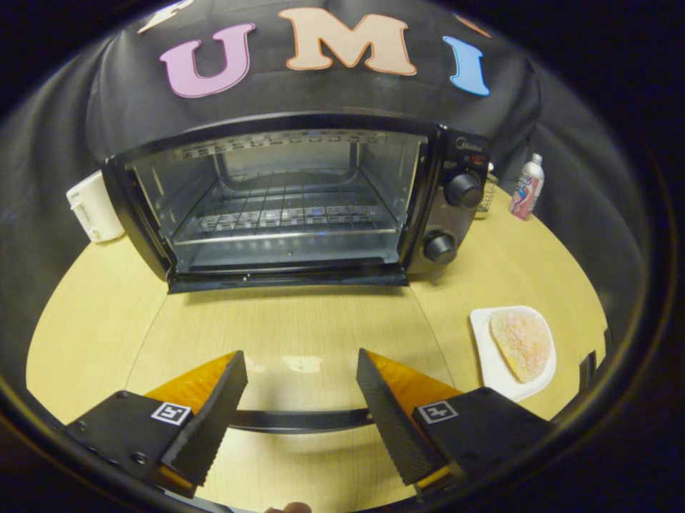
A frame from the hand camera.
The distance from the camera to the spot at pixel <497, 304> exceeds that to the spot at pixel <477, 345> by 5 centimeters.
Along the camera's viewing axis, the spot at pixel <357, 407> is 16 centimeters out.
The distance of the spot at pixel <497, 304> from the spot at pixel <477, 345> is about 8 centimeters.
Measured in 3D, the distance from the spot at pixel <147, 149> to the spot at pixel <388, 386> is 23 centimeters.
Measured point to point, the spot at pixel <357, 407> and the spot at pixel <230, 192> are 37 centimeters apart.
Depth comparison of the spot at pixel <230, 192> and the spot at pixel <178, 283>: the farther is the spot at pixel <230, 192>.
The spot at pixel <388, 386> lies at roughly 9 centimeters from the camera.
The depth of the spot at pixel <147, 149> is 11 centimeters.
